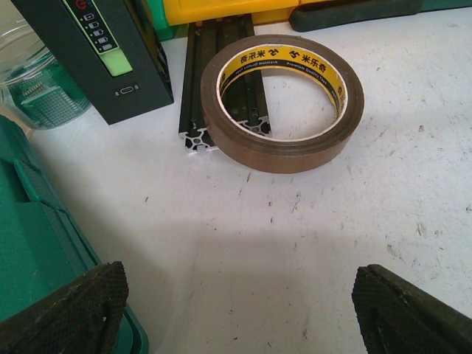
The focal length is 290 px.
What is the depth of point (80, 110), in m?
0.249
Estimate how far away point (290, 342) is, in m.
0.126
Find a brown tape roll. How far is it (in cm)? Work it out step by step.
Position in the image: (266, 154)
Endpoints: (202, 103), (363, 103)
Size in pixels = 363 - 202 = 161 px
True size ≈ 9.3 cm
Depth = focal length · true size / size in pixels = 290 · 9.3 / 161 = 16.8 cm
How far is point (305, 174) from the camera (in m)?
0.175
